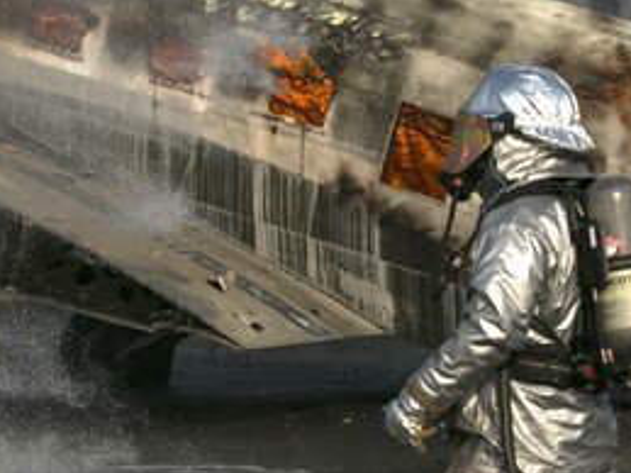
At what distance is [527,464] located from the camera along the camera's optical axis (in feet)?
24.7

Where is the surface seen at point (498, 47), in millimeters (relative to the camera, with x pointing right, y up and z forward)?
(1347, 1393, 17008)

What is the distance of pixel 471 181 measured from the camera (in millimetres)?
8226

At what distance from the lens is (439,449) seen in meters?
15.9

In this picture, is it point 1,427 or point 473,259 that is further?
point 1,427

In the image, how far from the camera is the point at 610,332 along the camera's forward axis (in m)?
7.61

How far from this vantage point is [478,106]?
802 centimetres

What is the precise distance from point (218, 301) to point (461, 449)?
859 centimetres

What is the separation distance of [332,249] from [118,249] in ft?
6.09

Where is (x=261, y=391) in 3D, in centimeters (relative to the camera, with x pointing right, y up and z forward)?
(-47, -137, 2031)

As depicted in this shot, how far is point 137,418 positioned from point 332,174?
2.61 meters

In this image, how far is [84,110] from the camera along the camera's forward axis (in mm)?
17656

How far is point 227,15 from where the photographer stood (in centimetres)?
1744

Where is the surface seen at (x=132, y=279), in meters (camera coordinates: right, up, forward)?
(-1.27, -0.30, 15.90)

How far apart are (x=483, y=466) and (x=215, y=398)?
40.4ft

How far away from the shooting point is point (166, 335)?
18251 mm

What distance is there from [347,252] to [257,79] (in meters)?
1.48

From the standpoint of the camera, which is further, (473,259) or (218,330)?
(218,330)

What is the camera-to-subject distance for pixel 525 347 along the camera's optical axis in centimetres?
766

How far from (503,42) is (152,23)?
2.69m
